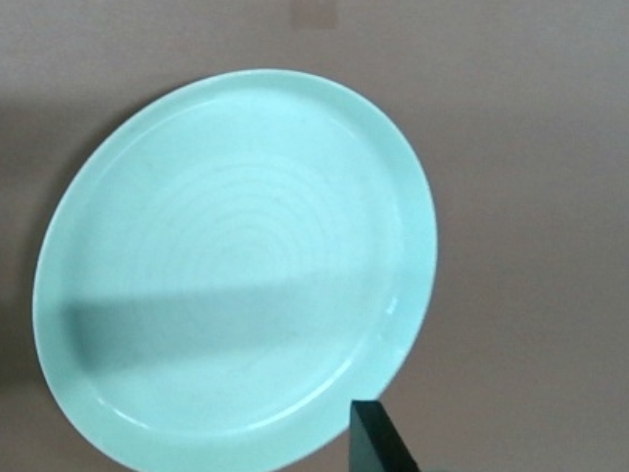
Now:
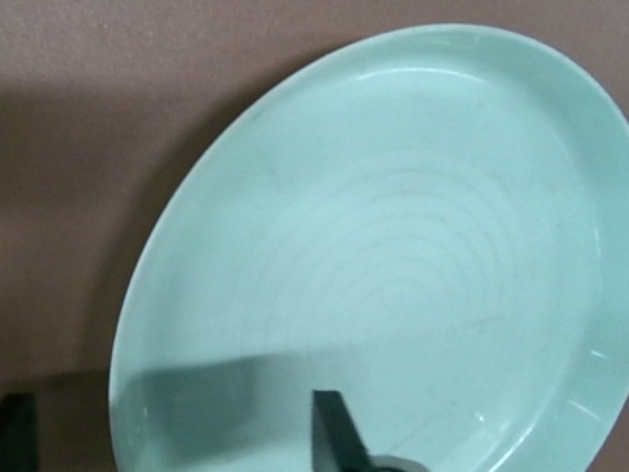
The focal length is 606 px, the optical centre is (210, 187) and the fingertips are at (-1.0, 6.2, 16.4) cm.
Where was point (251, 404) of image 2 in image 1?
[140, 330]
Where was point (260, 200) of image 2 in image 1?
[141, 184]
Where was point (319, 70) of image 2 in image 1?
[178, 97]
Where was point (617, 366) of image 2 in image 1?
[413, 305]
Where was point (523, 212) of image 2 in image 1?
[340, 195]
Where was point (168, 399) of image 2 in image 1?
[79, 325]
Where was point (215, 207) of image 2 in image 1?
[107, 189]
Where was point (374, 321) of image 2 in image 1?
[229, 272]
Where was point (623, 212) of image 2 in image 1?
[411, 196]
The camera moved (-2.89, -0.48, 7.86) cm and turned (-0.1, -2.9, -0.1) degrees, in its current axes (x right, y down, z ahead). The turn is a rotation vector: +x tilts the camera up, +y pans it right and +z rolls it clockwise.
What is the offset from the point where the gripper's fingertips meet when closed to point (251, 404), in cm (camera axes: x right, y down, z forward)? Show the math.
Same point in image 1: (140, 330)
Lens distortion: small
Without the rotation = (140, 330) rotated by (0.1, 2.9, 0.1) degrees = (171, 328)
Shift in x = 171 - 251 = -80 px
Pixels from centre = 171 - 210 = -39 px
Depth = (focal length * move right - pixels from centre * move ahead) / shift = (606 * (-2.89) - (-39) * 7.86) / (-80) = (-1751.34 - (-306.54)) / (-80) = -1444.8 / (-80) = 18.1 cm
Right of the camera = (x - centre x) * depth / focal length = (251 - 210) * 18.1 / 606 = 1.2 cm
Down from the camera = (y - centre y) * depth / focal length = (404 - 187) * 18.1 / 606 = 6.5 cm
From the fingertips = (right, down, depth) - fingertips = (1.2, 6.5, 18.1) - (-1.0, 6.2, 16.4) = (2.2, 0.3, 1.7) cm
If I closed now, would that point be between the fingertips? no
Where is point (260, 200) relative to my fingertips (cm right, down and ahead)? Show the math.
Same point in image 1: (141, 184)
Lens distortion: small
Without the rotation = (141, 184) rotated by (0.1, 2.9, 0.1) degrees = (172, 183)
Shift in x = 172 - 260 = -88 px
Pixels from centre = 172 - 210 = -38 px
Depth = (focal length * move right - pixels from centre * move ahead) / shift = (606 * (-2.89) - (-38) * 7.86) / (-88) = (-1751.34 - (-298.68)) / (-88) = -1452.66 / (-88) = 16.5 cm
Right of the camera = (x - centre x) * depth / focal length = (260 - 210) * 16.5 / 606 = 1.4 cm
Down from the camera = (y - centre y) * depth / focal length = (200 - 187) * 16.5 / 606 = 0.4 cm
From the fingertips = (right, down, depth) - fingertips = (1.4, 0.4, 16.5) - (-1.0, 6.2, 16.4) = (2.4, -5.8, 0.1) cm
If I closed now, would that point be between the fingertips? no
